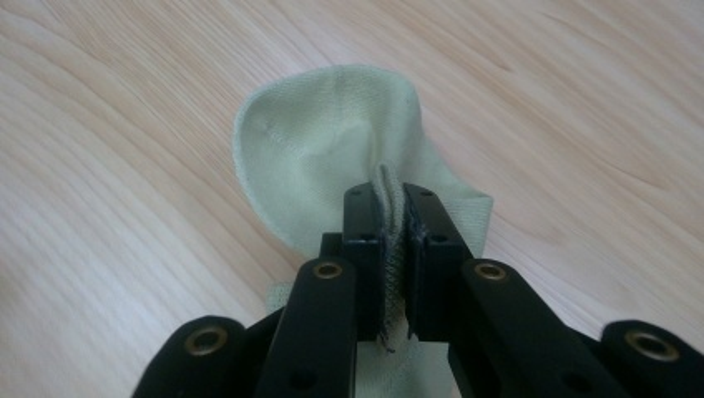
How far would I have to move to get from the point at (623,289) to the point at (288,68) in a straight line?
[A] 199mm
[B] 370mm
[A]
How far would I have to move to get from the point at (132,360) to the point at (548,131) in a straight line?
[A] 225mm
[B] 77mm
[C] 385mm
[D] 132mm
[A]
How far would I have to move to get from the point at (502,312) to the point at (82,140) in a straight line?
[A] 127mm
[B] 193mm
[B]
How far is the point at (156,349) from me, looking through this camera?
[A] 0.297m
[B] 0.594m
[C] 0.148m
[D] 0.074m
[C]
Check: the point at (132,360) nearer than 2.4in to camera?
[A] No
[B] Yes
[A]
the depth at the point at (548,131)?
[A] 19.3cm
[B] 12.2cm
[A]
